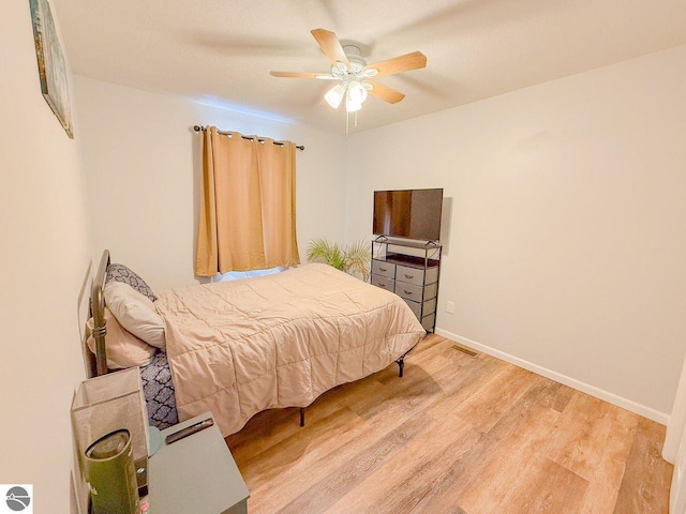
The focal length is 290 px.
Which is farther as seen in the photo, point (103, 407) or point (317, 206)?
point (317, 206)

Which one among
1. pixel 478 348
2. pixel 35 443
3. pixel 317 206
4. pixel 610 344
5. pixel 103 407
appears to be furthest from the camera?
pixel 317 206

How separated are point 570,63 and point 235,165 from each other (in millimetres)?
3016

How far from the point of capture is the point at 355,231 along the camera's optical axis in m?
4.23

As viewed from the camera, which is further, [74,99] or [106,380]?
[74,99]

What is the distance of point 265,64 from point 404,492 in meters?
2.88

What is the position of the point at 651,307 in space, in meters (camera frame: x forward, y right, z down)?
(2.01, 2.14, 0.35)

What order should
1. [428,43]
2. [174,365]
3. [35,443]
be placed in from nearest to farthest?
[35,443] → [174,365] → [428,43]

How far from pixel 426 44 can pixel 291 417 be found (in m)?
2.63

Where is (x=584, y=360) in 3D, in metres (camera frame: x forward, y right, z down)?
(2.32, 1.94, 0.83)

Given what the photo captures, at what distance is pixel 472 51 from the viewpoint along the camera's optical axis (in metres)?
1.92

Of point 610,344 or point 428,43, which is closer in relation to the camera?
point 428,43

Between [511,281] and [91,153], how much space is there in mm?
3917

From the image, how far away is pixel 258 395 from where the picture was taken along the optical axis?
169cm

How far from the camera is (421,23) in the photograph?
1640mm

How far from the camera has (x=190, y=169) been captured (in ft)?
9.91

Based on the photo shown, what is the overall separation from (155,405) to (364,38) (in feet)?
7.75

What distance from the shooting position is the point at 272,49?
1.94 m

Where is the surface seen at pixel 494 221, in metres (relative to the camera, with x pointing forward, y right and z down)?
(2.76, 1.45, -0.34)

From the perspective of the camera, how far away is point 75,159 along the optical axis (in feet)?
6.01

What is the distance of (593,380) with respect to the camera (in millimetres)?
2293

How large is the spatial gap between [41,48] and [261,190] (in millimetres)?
2434

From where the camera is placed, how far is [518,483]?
157 centimetres
